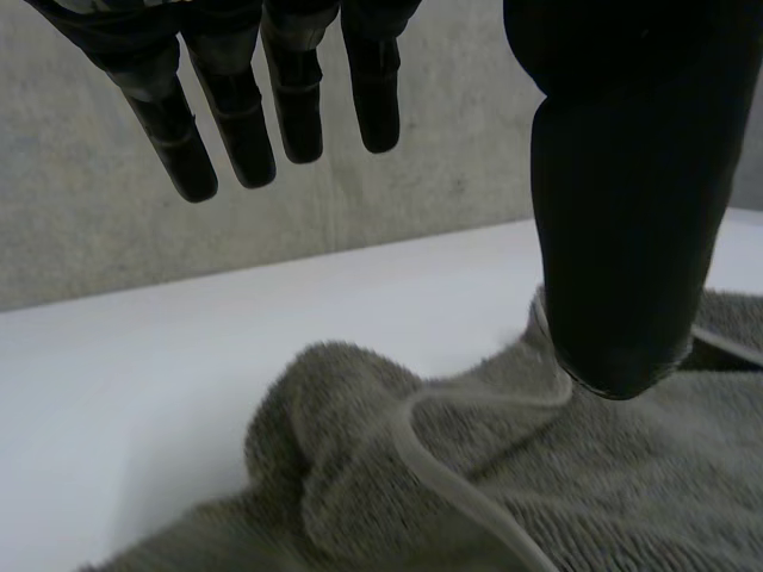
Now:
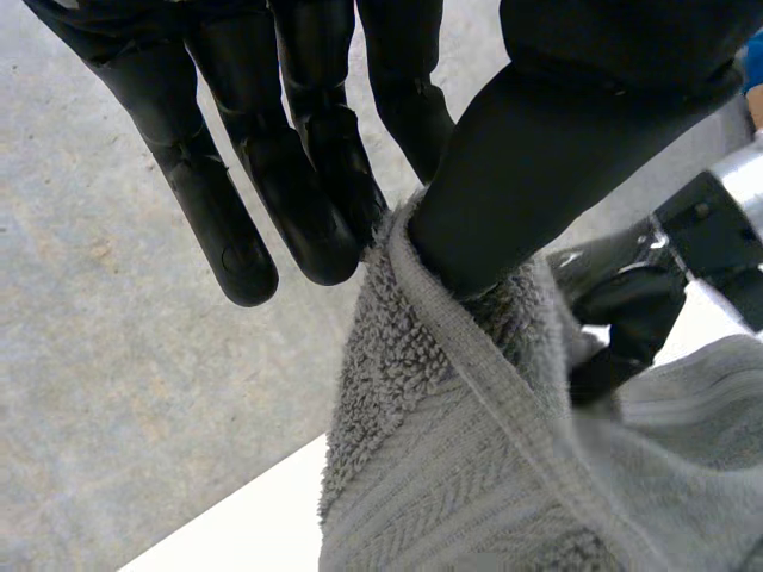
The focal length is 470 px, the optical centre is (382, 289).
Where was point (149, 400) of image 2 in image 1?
[67, 137]
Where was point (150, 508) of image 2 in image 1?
[32, 265]
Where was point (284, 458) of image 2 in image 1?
[210, 274]
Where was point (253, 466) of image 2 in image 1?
[171, 268]
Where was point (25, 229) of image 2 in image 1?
out of view
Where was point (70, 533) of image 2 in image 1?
out of view
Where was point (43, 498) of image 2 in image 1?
out of view
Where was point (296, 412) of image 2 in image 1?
[242, 230]
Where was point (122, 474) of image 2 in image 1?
[5, 211]
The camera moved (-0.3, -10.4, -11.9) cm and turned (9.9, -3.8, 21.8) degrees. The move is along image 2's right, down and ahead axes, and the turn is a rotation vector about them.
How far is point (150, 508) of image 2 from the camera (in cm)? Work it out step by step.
Match in image 1: (32, 265)
Lens distortion: small
Without the rotation = (32, 265) rotated by (-9.9, 3.8, -21.8) degrees = (99, 468)
Shift in x = 99 - 150 = -51 px
Pixels from centre = 99 - 382 = -283 px
Depth = (focal length × move right - pixels from centre × move ahead) / shift = (470 × (-0.3) - (-283) × (-11.9)) / (-51) = (-141 - 3367.7) / (-51) = -3508.7 / (-51) = 68.8 cm
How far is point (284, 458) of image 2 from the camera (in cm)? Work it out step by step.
Match in image 1: (210, 274)
Lens distortion: small
Without the rotation = (210, 274) rotated by (-9.9, 3.8, -21.8) degrees = (263, 413)
Shift in y = 413 - 458 = -45 px
Pixels from centre = 413 - 289 = 124 px
Depth = (focal length × move down - pixels from centre × move ahead) / shift = (470 × (-10.4) - 124 × (-11.9)) / (-45) = (-4888 - (-1475.6)) / (-45) = -3412.4 / (-45) = 75.8 cm
